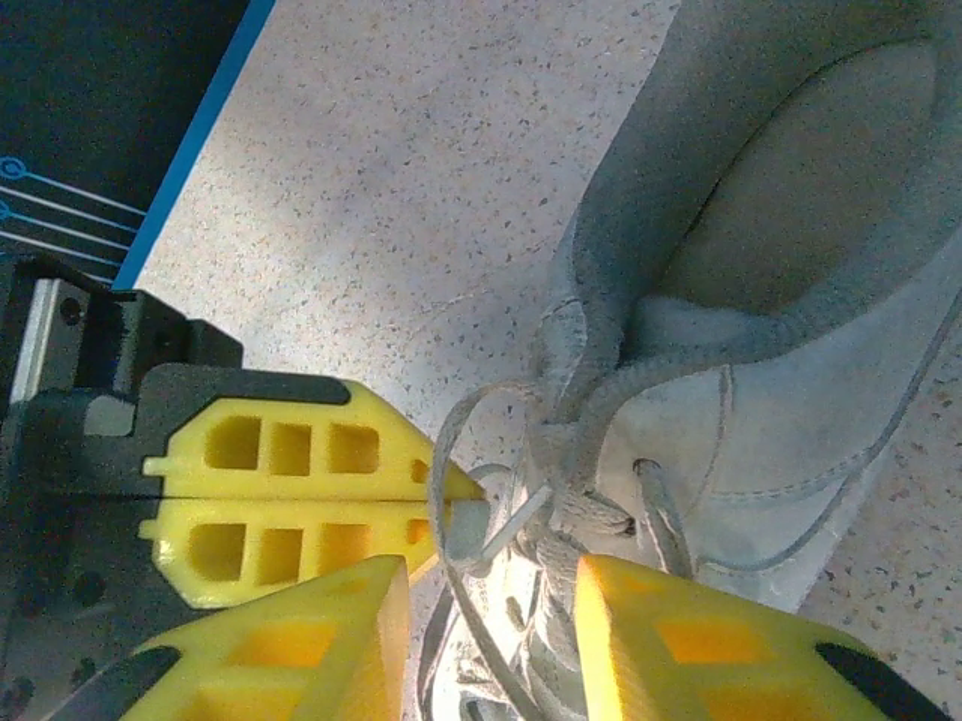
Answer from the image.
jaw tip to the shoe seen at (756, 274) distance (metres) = 0.128
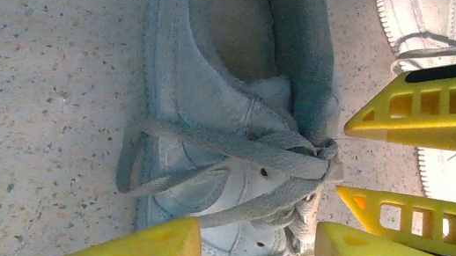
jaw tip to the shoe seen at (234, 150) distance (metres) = 0.046
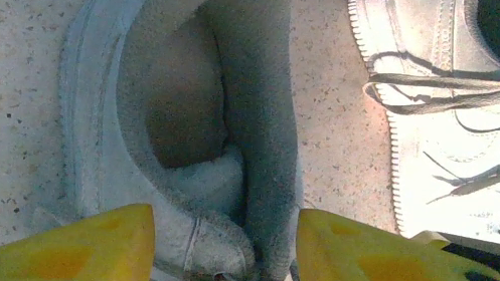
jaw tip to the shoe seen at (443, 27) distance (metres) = 0.202
